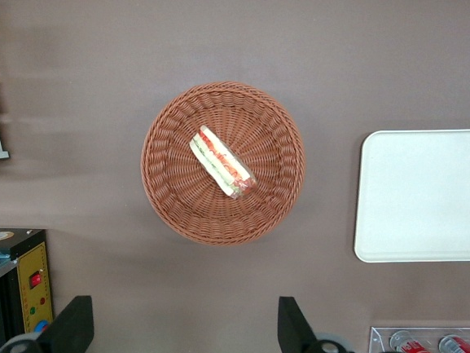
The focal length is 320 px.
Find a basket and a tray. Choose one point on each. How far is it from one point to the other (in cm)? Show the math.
Basket: pixel (246, 118), depth ~ 58.9 cm
Tray: pixel (413, 218), depth ~ 63.5 cm
Gap in the image plane ~ 39.2 cm
Depth gap = 63.5 - 58.9 = 4.6 cm
Distance = sqrt(gap in the image plane**2 + depth gap**2) = sqrt(39.2**2 + 4.6**2) = 39.5 cm
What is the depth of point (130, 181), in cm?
63.0
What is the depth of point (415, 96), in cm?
59.0
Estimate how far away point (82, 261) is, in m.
0.664
